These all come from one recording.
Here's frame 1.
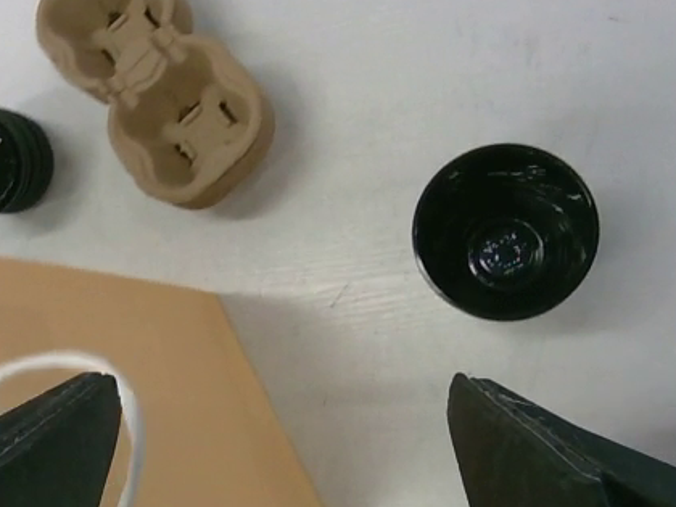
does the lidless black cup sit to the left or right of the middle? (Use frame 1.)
right

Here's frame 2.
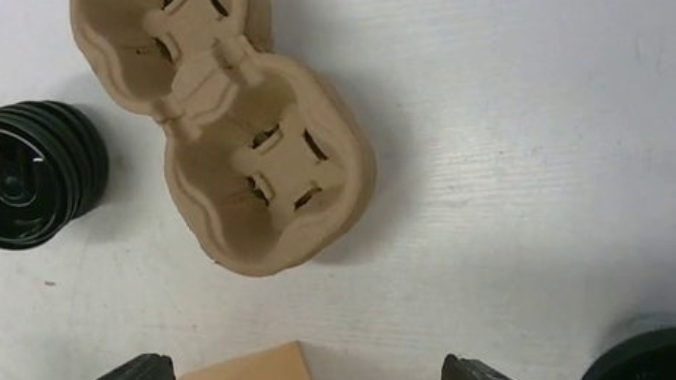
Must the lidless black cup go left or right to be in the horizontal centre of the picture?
right

